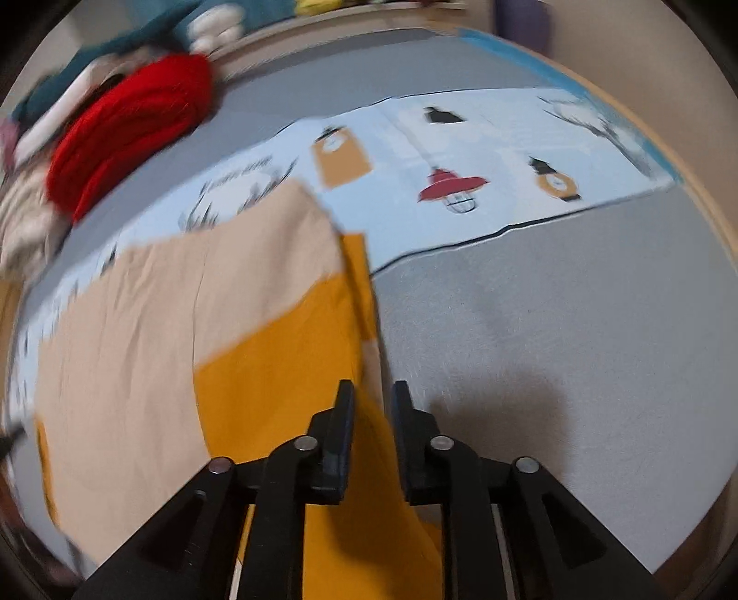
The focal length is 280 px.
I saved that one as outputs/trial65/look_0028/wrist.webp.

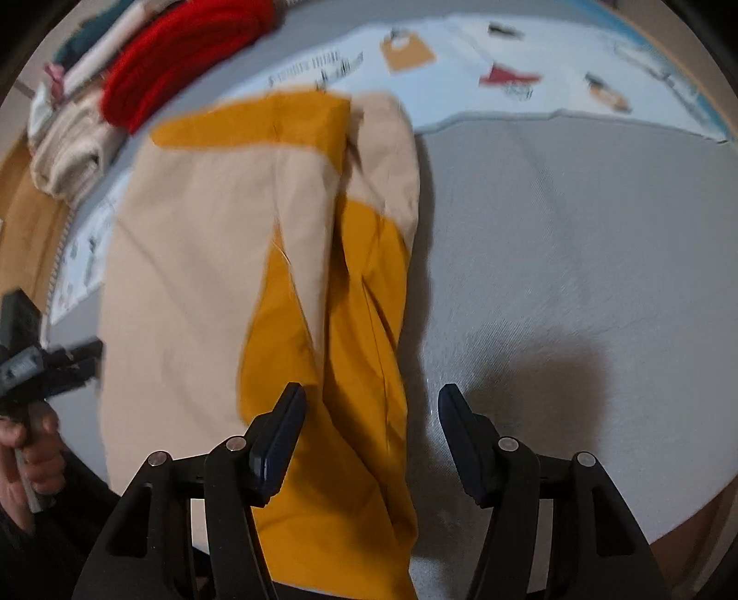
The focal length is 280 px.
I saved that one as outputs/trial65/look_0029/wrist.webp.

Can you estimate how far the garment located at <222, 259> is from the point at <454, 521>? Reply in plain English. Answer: The 3D distance between the point at <454, 521> and the garment located at <222, 259> comes to 222mm.
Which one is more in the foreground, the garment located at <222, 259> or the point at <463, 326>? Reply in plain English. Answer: In this photo, of the garment located at <222, 259> and the point at <463, 326>, the one closer to the camera is the garment located at <222, 259>.
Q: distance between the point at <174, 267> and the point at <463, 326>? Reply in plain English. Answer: From the point at <174, 267> to the point at <463, 326> it is 193mm.
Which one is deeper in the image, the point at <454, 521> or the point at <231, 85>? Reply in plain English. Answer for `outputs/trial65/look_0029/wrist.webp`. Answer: Between the point at <231, 85> and the point at <454, 521>, the more distant from the lens is the point at <231, 85>.
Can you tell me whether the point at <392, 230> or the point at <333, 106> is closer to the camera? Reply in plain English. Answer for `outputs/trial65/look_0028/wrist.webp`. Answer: Comparing how far the point at <392, 230> and the point at <333, 106> are from the camera, the nearer is the point at <392, 230>.
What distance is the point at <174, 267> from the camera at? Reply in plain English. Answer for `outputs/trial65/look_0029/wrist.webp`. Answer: The point at <174, 267> sits 157mm from the camera.
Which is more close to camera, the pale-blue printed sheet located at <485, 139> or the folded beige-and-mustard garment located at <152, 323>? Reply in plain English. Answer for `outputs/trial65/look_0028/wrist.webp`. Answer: Checking the pale-blue printed sheet located at <485, 139> against the folded beige-and-mustard garment located at <152, 323>, the one with less depth is the folded beige-and-mustard garment.
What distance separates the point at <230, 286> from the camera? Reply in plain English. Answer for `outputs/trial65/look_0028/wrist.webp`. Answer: Seen from the camera, the point at <230, 286> lies at a depth of 227mm.
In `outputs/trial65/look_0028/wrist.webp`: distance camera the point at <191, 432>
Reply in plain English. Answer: The range from the camera to the point at <191, 432> is 182mm.
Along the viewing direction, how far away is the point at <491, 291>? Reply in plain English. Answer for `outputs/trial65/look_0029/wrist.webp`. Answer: The depth of the point at <491, 291> is 171mm.
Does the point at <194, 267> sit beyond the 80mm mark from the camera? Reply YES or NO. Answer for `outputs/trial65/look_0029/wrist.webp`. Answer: YES.
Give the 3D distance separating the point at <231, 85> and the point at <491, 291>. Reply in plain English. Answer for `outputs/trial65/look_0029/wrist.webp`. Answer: The direct distance between the point at <231, 85> and the point at <491, 291> works out to 574mm.
